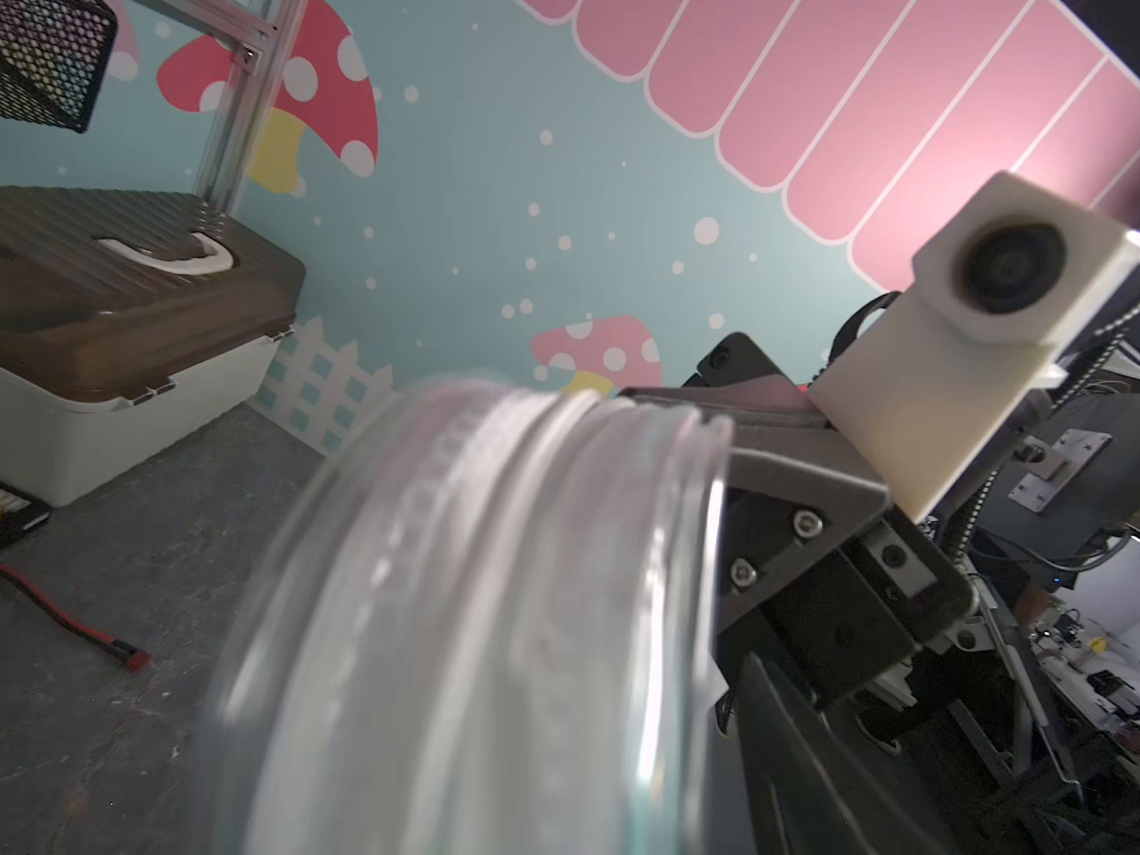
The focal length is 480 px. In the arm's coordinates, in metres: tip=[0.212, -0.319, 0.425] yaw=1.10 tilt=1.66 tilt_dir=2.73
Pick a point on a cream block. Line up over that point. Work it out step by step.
Cream block: at (931, 401)
Where the gripper would land: below the picture
Gap right in the picture ~ 0.060 m
Gap up in the picture ~ 0.053 m
Picture right, in the arm's axes = (cos(yaw), sin(yaw)) = (cos(1.10), sin(1.10)) = (0.454, 0.891)
Picture up, in the arm's axes = (-sin(yaw), cos(yaw)) = (-0.891, 0.454)
Move = gap right * picture right + gap up * picture up = 0.060 * (0.454, 0.891) + 0.053 * (-0.891, 0.454) = (-0.020, 0.078) m
Goal = tip + move = (0.212, -0.319) + (-0.020, 0.078) = (0.192, -0.241) m
Length of the move = sqrt((-0.020)**2 + 0.078**2) = 0.081 m
Already lined up (within 0.02 m)? 0.081 >= 0.02, so no
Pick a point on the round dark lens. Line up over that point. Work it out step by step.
Round dark lens: at (1006, 267)
Where the gripper would land: below the picture
Gap right in the picture ~ 0.045 m
Gap up in the picture ~ 0.045 m
Picture right, in the arm's axes = (cos(yaw), sin(yaw)) = (cos(1.10), sin(1.10)) = (0.454, 0.891)
Picture up, in the arm's axes = (-sin(yaw), cos(yaw)) = (-0.891, 0.454)
Move = gap right * picture right + gap up * picture up = 0.045 * (0.454, 0.891) + 0.045 * (-0.891, 0.454) = (-0.020, 0.061) m
Goal = tip + move = (0.212, -0.319) + (-0.020, 0.061) = (0.192, -0.258) m
Length of the move = sqrt((-0.020)**2 + 0.061**2) = 0.064 m
Already lined up (within 0.02 m)? 0.064 >= 0.02, so no
